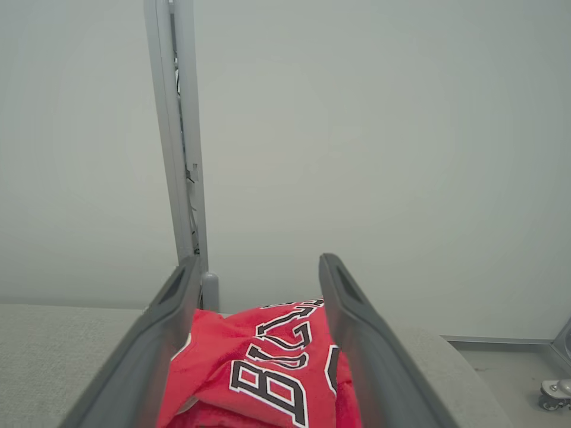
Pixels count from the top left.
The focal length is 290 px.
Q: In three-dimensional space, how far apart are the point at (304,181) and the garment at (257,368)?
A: ~39.3 cm.
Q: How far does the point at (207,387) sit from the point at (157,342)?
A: ~20.5 cm.
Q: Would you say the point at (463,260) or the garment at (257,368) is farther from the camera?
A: The point at (463,260).
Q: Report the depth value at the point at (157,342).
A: ~7.1 cm.
